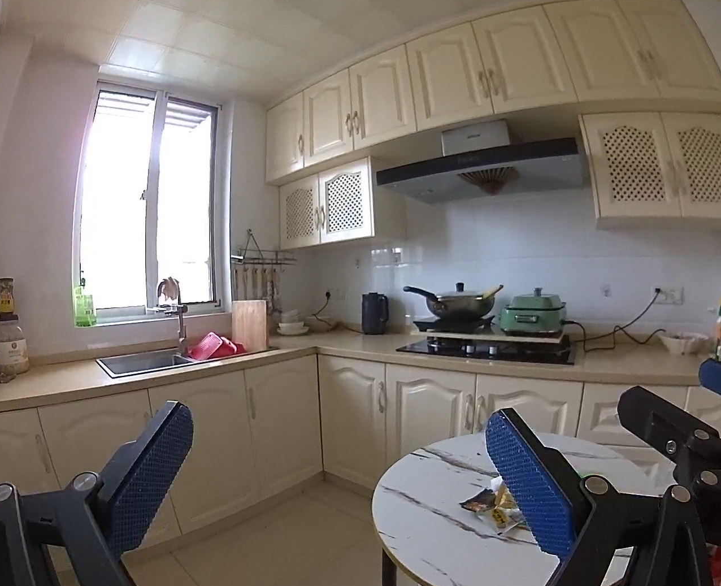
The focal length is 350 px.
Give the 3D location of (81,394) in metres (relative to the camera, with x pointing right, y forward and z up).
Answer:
(-0.925, 0.896, -0.331)

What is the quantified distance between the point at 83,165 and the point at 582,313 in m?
2.601

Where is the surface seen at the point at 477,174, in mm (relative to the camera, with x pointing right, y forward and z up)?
(536, 1518, 537)

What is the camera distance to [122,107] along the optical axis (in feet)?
5.177

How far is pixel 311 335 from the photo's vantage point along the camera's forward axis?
7.081ft

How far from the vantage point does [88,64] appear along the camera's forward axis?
4.133 feet

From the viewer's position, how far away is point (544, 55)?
1.156 meters

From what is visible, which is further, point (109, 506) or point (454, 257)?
point (454, 257)

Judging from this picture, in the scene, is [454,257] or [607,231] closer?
[607,231]

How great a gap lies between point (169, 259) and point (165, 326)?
0.431 m

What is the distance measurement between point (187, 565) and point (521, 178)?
2.149 m

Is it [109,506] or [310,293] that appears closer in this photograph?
[109,506]

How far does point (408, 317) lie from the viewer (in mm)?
2139

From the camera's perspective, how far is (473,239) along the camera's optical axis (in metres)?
1.894

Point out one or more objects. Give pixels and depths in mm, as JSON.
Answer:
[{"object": "wrappers", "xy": [493, 511], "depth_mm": 390}]

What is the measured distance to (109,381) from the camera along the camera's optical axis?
3.337 ft

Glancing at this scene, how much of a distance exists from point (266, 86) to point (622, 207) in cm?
214.3

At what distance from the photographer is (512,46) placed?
4.073ft
